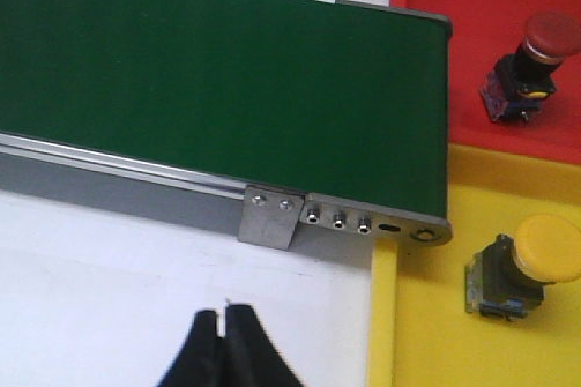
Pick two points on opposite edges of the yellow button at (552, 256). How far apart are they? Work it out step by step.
Actual size: about 3.7 cm
Opposite edges: (552, 215), (552, 283)
Size in the image = 283 - 215 = 68 px
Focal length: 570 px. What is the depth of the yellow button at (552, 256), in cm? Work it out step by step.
Depth = focal length * actual size / size in the image = 570 * 3.7 / 68 = 31.0 cm
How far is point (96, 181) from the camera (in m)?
0.390
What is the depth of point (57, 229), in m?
0.371
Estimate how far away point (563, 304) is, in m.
0.360
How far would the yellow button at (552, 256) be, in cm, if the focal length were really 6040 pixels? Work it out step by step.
Depth = focal length * actual size / size in the image = 6040 * 3.7 / 68 = 328.6 cm
